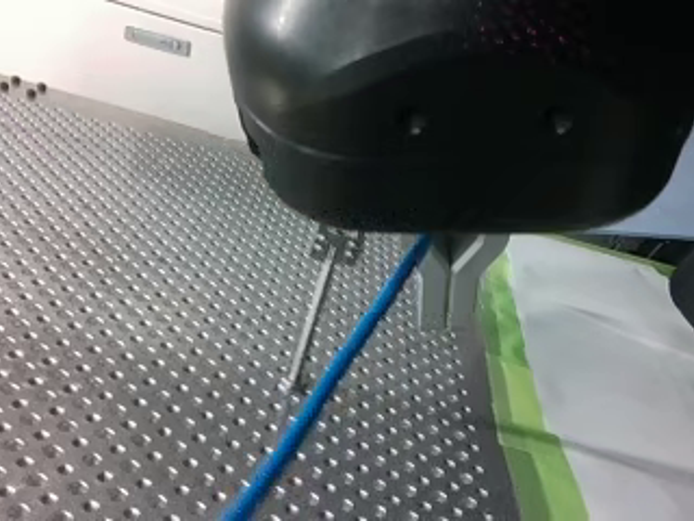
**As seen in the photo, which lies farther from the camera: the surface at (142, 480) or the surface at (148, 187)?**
The surface at (148, 187).

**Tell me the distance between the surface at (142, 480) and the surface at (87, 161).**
0.415 m.

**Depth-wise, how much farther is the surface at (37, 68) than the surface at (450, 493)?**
0.859 m.

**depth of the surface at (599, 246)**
0.893 m.

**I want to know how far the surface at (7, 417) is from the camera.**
0.375 m.

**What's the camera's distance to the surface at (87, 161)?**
0.683 m.

